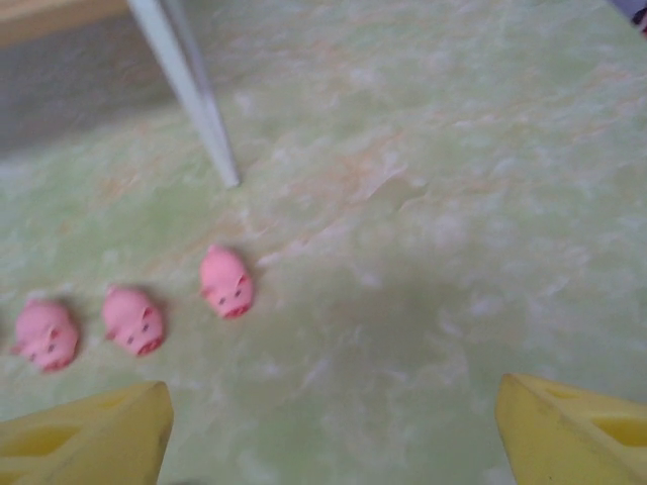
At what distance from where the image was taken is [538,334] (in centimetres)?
24.9

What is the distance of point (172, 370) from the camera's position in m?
0.26

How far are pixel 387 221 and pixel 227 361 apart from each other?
0.497 ft

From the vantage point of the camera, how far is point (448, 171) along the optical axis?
1.047 ft

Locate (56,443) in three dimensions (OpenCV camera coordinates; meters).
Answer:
(-0.047, 0.035, 0.067)

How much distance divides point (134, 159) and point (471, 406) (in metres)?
0.33

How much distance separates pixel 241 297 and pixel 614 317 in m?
0.24

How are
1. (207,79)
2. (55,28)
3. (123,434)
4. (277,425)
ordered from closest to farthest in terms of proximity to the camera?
(123,434), (55,28), (277,425), (207,79)

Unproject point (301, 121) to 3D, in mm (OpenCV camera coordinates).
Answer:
(-23, -111, 360)

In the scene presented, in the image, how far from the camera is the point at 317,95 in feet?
1.23

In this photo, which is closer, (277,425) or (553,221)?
(277,425)

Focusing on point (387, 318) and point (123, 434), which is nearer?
point (123, 434)

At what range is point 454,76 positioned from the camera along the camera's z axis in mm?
374

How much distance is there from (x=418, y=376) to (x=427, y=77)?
0.915ft

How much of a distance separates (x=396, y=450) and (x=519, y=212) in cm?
19.0

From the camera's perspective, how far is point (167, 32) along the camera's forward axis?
0.21m

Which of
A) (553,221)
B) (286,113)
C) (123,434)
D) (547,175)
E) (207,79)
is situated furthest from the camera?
(207,79)

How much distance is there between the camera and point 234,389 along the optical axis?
24.8 cm

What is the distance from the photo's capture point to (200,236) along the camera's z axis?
0.31m

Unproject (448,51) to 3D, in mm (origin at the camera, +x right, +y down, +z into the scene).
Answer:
(123, -193, 393)

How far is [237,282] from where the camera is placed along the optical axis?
0.846 ft

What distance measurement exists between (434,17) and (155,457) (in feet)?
1.55

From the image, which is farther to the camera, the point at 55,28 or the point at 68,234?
the point at 68,234
